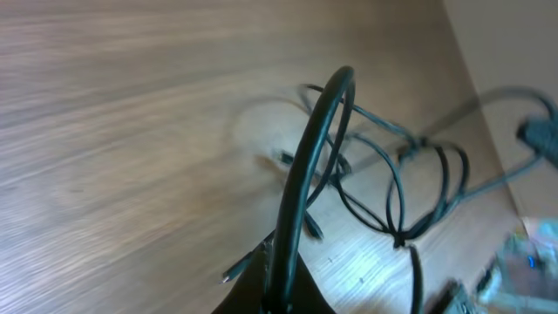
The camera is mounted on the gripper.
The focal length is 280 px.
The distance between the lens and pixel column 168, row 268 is 30.0 cm.
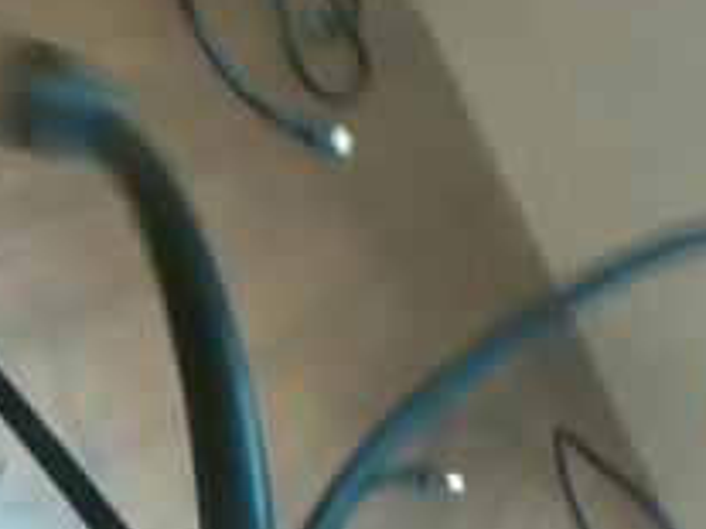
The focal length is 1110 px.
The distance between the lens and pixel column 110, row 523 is 41.3 cm.
